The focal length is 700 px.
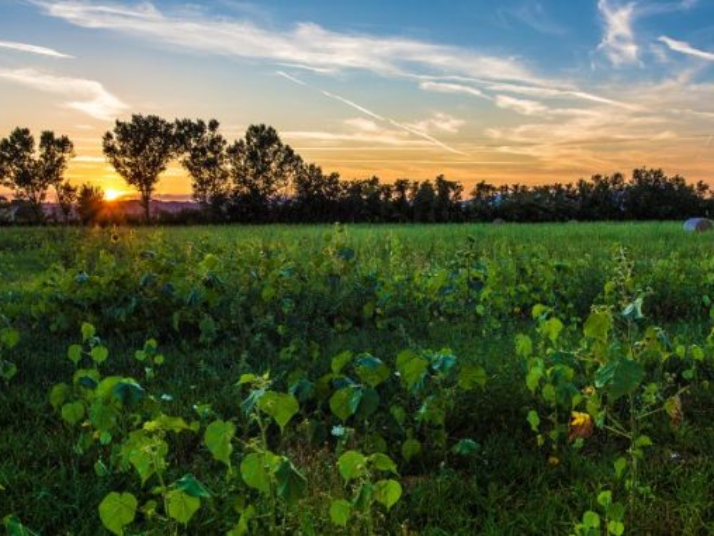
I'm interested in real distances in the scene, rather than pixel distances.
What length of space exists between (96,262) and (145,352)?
26.1 ft

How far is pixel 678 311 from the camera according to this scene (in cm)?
753

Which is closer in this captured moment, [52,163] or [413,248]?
[413,248]

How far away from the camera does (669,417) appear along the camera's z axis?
4.11 meters

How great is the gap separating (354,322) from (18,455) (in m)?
3.63

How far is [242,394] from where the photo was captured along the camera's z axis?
15.2ft

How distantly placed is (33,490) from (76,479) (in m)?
0.21

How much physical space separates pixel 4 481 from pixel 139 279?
367 cm

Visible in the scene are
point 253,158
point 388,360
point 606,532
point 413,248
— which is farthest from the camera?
point 253,158

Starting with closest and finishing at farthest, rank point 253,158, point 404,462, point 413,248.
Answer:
point 404,462
point 413,248
point 253,158

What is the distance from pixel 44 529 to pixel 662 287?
6880 mm

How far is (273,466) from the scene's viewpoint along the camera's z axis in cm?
229

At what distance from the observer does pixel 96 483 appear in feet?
11.3

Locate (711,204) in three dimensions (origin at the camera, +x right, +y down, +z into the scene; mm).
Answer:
(23342, -4162, 45134)

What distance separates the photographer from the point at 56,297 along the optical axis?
22.2 ft

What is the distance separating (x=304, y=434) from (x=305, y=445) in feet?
0.46

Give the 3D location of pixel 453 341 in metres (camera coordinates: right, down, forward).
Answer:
(0.83, 0.63, 5.99)

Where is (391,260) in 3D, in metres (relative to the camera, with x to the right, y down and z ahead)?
(0.51, -0.10, 10.26)

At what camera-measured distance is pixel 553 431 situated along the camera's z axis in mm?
3704

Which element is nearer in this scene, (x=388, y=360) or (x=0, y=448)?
(x=0, y=448)

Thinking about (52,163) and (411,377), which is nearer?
(411,377)

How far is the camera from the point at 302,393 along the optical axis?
9.19 feet

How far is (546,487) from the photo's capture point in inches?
130
